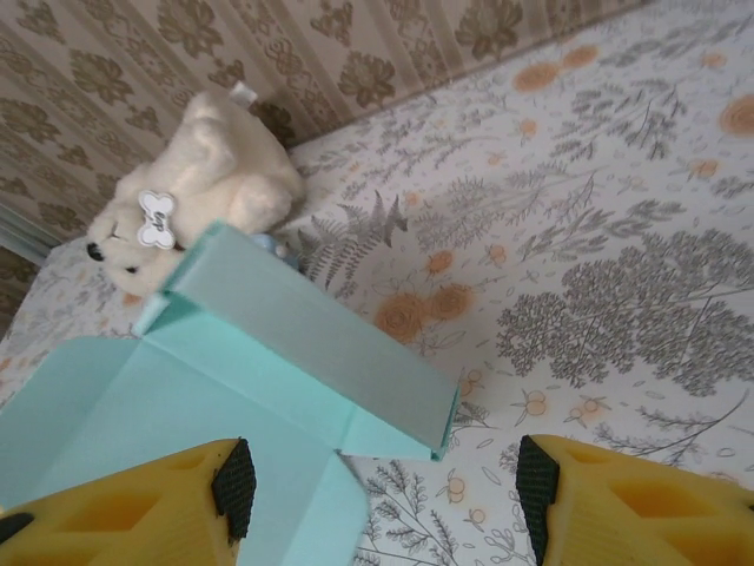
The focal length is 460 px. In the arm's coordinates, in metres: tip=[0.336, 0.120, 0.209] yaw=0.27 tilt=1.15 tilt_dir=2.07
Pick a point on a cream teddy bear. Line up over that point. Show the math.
Cream teddy bear: pixel (224, 170)
Where the gripper would land: (558, 558)
Gap right in the picture ~ -0.194 m
Gap up in the picture ~ 0.299 m
Picture right, in the arm's axes = (cos(yaw), sin(yaw)) = (cos(0.27), sin(0.27)) = (0.964, 0.267)
Picture up, in the arm's axes = (-sin(yaw), cos(yaw)) = (-0.267, 0.964)
Move = gap right * picture right + gap up * picture up = -0.194 * (0.964, 0.267) + 0.299 * (-0.267, 0.964) = (-0.267, 0.236) m
Target = tip + move = (0.336, 0.120) + (-0.267, 0.236) = (0.069, 0.356) m
Length of the move = sqrt((-0.267)**2 + 0.236**2) = 0.356 m
Lined up already (within 0.02 m)? 0.356 >= 0.02, so no
